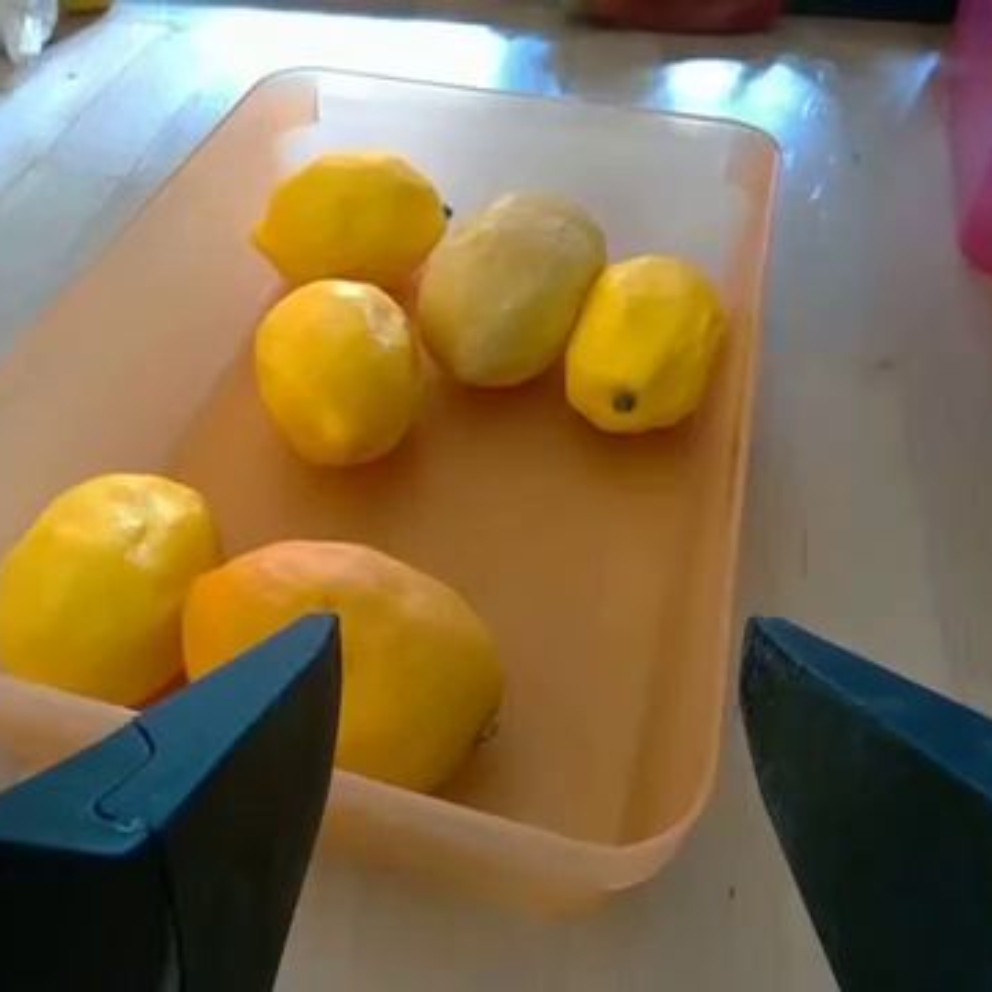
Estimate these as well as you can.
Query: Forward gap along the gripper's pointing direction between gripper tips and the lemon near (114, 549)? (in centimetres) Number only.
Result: 9.1
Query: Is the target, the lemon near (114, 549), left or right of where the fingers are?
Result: left
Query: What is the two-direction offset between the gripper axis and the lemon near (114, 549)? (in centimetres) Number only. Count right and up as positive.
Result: (-9.0, -2.4)
